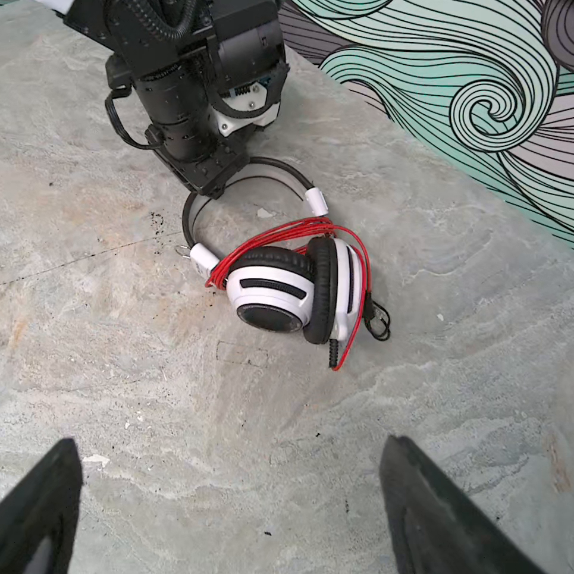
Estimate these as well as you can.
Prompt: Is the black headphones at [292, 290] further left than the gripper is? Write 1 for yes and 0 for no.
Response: 0

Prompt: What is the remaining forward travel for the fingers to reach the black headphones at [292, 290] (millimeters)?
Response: Around 253 millimeters

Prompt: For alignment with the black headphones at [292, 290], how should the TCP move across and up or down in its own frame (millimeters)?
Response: 62 millimeters to the right; 132 millimeters down

